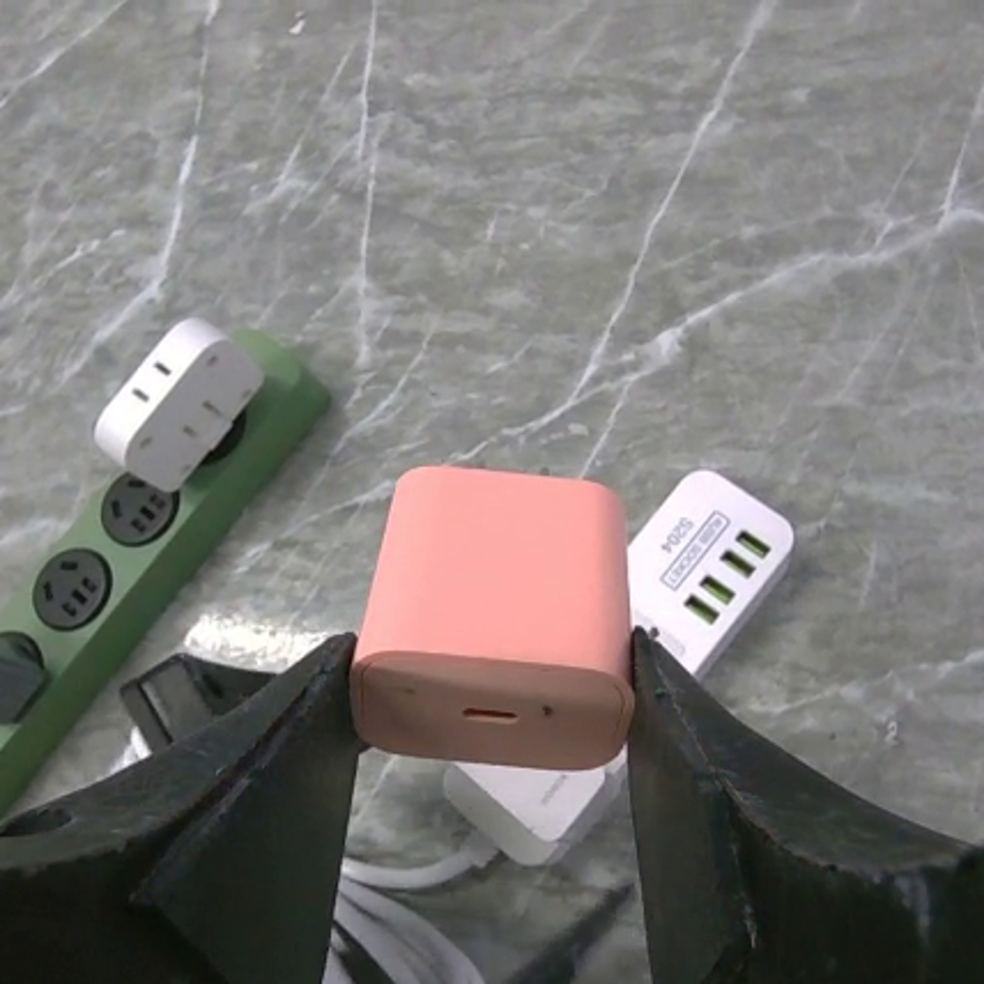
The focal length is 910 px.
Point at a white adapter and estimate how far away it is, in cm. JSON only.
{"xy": [175, 408], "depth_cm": 34.1}
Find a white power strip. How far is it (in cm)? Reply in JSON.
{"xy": [713, 550], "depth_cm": 33.6}
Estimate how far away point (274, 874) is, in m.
0.10
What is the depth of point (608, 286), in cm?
41.3
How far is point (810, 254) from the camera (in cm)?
39.9
